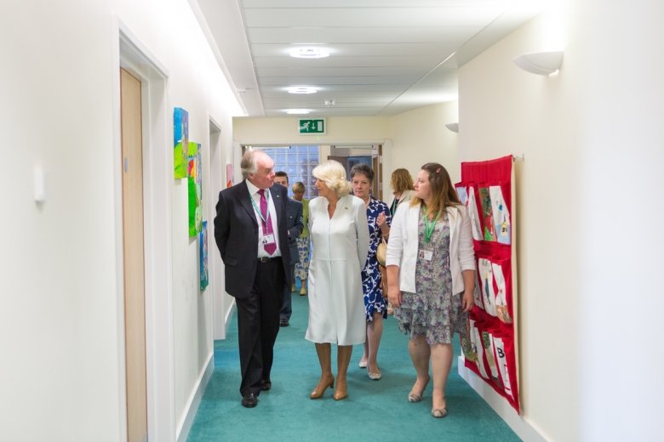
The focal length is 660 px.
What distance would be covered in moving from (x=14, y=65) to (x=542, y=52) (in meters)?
2.28

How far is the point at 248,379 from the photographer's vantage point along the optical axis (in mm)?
4207

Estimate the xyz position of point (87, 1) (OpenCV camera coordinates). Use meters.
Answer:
(-0.70, -0.63, 1.89)

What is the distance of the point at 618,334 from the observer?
96.7 inches

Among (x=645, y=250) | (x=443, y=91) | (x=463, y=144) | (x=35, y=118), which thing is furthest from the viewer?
(x=443, y=91)

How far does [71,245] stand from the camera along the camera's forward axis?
1746mm

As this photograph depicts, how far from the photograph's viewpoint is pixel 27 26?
1458 mm

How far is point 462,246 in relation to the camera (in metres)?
3.82

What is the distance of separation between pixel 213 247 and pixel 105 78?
3.87 m

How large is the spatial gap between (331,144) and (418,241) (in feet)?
20.0

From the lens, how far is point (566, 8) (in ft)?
9.60

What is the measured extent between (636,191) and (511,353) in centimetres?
155

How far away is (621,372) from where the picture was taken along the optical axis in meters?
2.45

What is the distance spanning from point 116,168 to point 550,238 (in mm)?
1995

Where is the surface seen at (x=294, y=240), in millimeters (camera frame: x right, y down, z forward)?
(-265, 140, 4645)

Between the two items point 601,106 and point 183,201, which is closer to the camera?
point 601,106

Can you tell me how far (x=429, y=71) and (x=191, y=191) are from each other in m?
2.42

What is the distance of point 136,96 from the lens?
3.10m

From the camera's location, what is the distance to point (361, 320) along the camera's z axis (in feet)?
13.7

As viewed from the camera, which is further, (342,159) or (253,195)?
(342,159)

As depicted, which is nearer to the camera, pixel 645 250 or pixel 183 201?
pixel 645 250

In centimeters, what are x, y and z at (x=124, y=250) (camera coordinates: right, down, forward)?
(-91, 13, 291)

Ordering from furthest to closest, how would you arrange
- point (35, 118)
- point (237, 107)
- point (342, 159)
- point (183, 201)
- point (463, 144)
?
point (342, 159)
point (237, 107)
point (463, 144)
point (183, 201)
point (35, 118)
